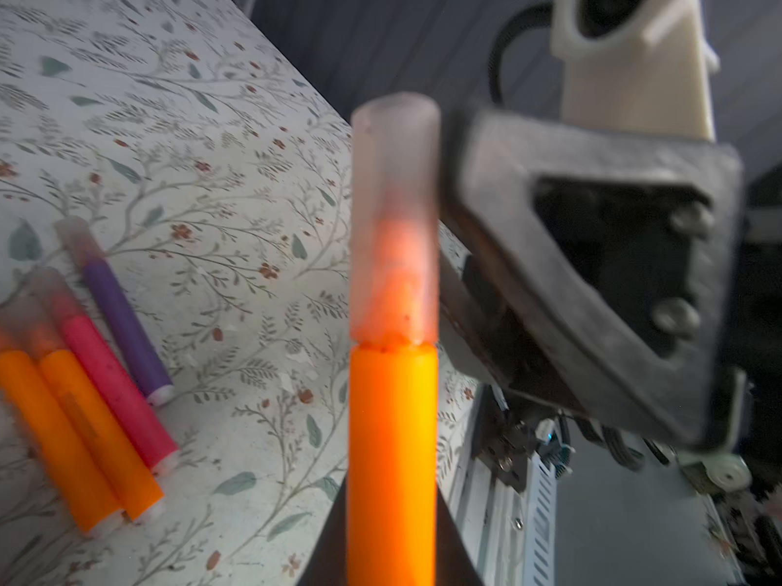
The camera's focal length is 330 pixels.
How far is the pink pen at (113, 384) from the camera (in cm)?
18.9
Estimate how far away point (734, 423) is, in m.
0.075
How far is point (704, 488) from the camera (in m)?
0.602
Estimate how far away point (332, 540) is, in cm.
6.1
